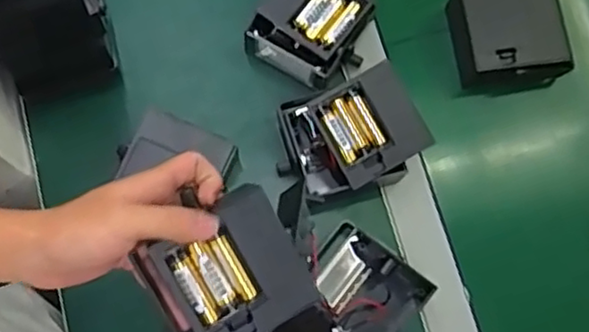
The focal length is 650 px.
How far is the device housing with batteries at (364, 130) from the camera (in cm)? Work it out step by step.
Edge pixels: (289, 163), (416, 107)
True size: about 11.9 cm
Size in pixels = sqrt((416 - 289)^2 + (163 - 107)^2) = 139 px
Depth = focal length * true size / size in pixels = 650 * 11.9 / 139 = 55.6 cm
